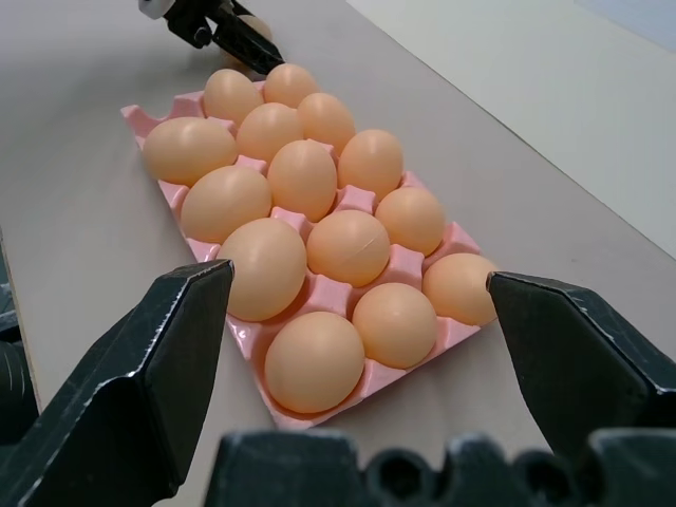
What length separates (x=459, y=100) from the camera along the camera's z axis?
15.69 inches

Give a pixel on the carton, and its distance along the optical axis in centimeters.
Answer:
(249,337), 18.2 centimeters

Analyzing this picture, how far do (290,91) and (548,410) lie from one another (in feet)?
0.901

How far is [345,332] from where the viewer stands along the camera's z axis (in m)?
0.172

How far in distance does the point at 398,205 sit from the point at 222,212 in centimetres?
9.5

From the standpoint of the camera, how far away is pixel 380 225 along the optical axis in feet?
0.702

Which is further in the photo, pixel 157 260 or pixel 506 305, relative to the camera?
pixel 157 260

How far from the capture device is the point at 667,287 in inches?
10.60

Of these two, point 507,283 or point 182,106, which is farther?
point 182,106

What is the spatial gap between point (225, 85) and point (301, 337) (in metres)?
0.196

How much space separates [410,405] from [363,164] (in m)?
0.139

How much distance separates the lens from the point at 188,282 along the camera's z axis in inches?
2.94

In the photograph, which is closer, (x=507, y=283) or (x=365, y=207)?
(x=507, y=283)

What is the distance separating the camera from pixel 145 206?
255mm

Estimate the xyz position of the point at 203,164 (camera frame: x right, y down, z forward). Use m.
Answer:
(-0.072, -0.050, 0.234)

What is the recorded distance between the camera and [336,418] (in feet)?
0.611

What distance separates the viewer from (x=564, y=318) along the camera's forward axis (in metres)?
0.073

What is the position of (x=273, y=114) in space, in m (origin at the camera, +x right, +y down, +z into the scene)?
(-0.037, -0.086, 0.259)
